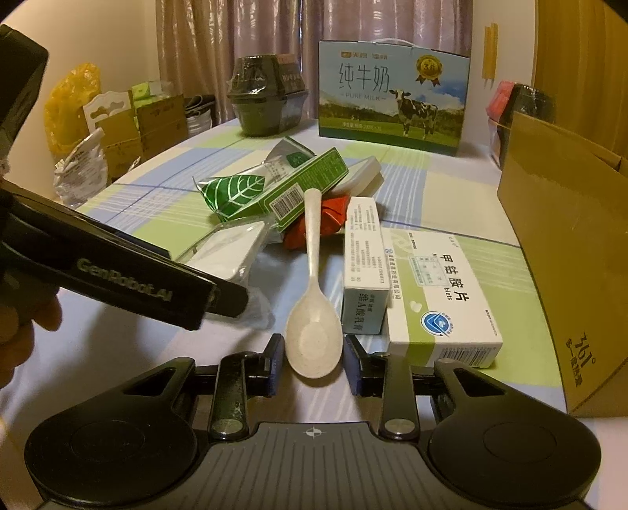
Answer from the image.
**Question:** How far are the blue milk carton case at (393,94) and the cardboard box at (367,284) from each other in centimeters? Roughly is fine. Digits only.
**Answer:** 43

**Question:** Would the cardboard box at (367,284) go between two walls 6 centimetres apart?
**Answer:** yes

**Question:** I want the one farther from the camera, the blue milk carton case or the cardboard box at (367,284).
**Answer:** blue milk carton case

